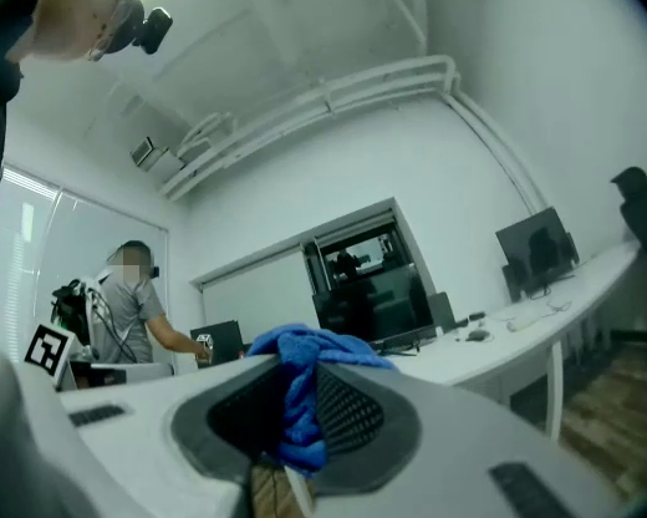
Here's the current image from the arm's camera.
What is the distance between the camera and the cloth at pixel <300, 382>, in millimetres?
99 millimetres
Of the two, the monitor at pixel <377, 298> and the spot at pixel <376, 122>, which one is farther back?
the spot at pixel <376, 122>
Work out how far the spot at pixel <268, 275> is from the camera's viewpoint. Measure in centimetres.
166.0 centimetres
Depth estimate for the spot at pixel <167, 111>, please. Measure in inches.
55.9 inches
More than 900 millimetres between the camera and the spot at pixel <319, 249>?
yes
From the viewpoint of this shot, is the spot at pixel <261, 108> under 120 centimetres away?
no
